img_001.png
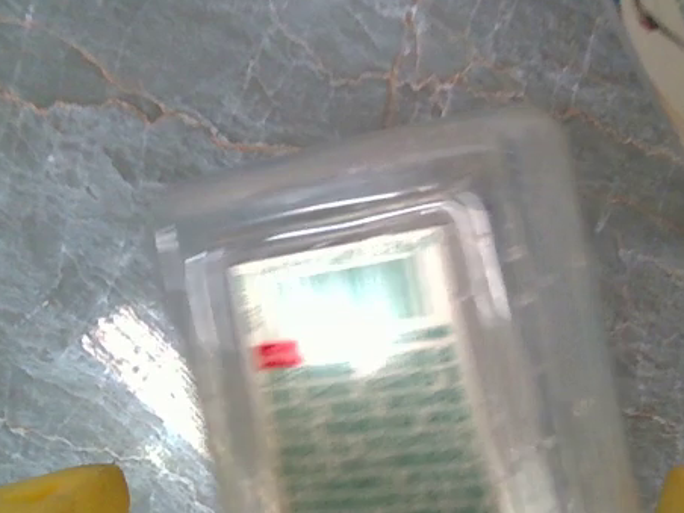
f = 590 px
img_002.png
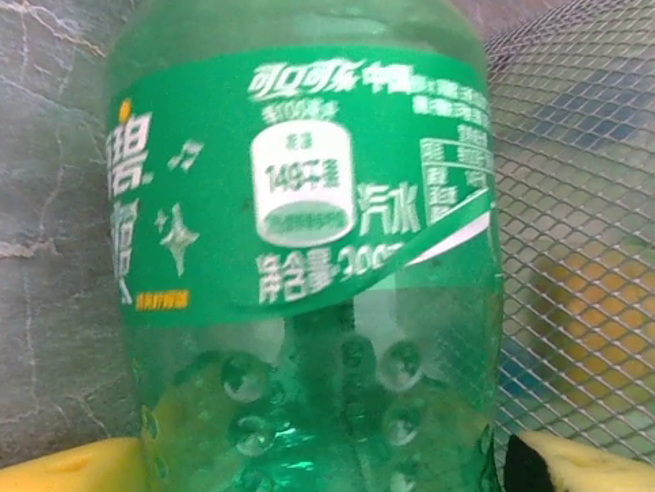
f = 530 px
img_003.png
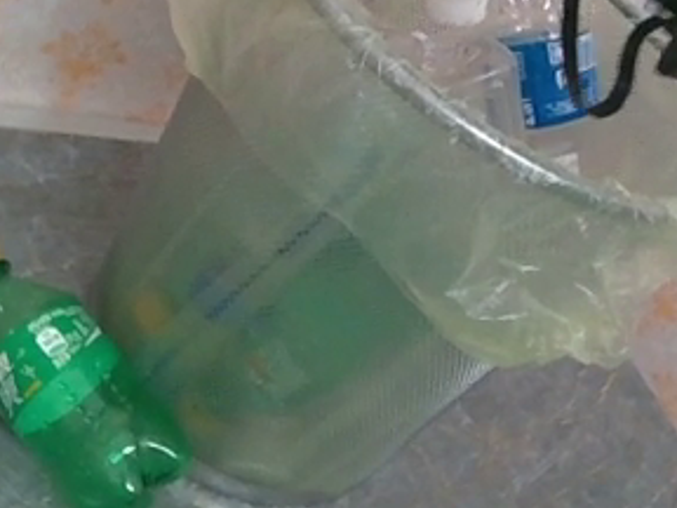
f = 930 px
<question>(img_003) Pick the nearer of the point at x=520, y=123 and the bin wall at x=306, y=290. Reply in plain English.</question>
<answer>It's the bin wall at x=306, y=290.</answer>
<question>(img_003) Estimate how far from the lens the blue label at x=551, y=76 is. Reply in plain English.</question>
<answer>Roughly 0.484 m from the viewpoint.</answer>
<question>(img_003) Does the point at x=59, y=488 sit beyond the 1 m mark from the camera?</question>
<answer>no</answer>
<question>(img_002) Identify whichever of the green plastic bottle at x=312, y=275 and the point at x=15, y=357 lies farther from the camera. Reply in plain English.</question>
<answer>The point at x=15, y=357.</answer>
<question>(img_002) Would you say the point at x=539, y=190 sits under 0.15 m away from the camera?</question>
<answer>yes</answer>
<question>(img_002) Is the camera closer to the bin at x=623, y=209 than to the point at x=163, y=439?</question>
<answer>no</answer>
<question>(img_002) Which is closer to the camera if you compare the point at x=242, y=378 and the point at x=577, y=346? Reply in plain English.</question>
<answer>The point at x=242, y=378.</answer>
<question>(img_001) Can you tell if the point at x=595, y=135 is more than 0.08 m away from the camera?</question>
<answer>yes</answer>
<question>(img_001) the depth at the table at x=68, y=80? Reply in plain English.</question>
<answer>Looks like 0.138 m.</answer>
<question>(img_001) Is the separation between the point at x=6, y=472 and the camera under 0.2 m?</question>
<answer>yes</answer>
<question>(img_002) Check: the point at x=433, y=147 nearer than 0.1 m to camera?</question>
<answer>yes</answer>
